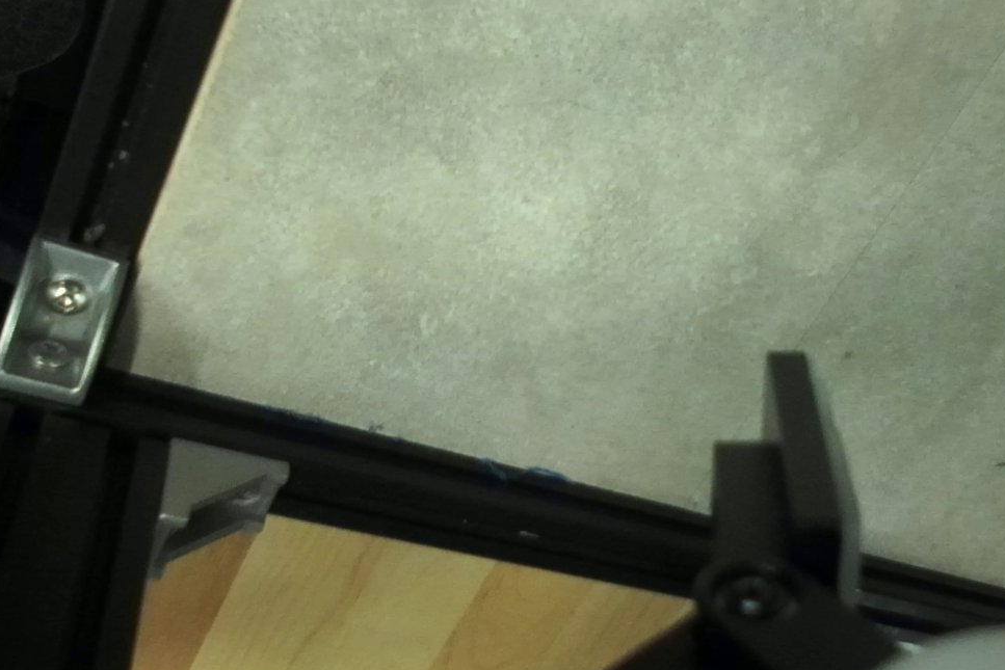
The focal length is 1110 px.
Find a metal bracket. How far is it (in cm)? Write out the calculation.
Position in the image: (42, 365)
Edge pixels: (34, 396), (82, 250)
Size in pixels = √((82 − 34)² + (396 − 250)²) = 154 px
True size ≈ 3.4 cm
Depth = focal length × true size / size in pixels = 1110 × 3.4 / 154 = 24.5 cm
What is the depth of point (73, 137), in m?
0.238
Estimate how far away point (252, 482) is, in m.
0.270
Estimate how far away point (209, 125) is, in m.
0.241
